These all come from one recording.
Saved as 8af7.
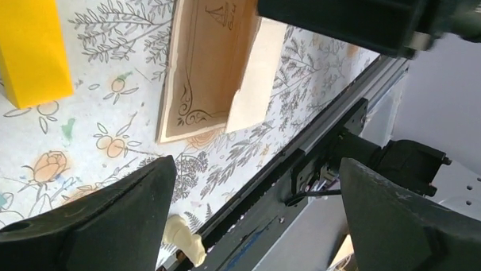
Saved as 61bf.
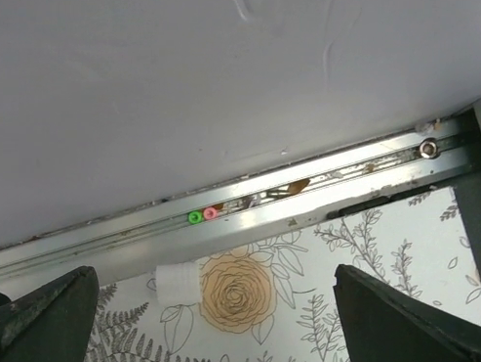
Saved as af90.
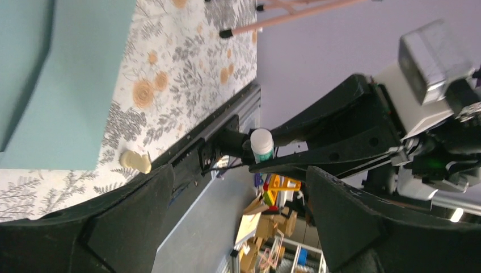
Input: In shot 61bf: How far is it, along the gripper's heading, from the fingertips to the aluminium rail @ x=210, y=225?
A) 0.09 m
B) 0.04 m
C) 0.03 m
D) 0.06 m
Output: A
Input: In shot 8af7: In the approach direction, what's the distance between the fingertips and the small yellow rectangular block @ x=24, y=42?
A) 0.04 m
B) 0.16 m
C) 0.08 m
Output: A
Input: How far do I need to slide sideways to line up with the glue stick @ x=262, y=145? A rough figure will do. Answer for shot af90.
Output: right by 0.02 m
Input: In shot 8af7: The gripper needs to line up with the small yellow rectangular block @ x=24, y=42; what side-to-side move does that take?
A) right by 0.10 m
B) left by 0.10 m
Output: B
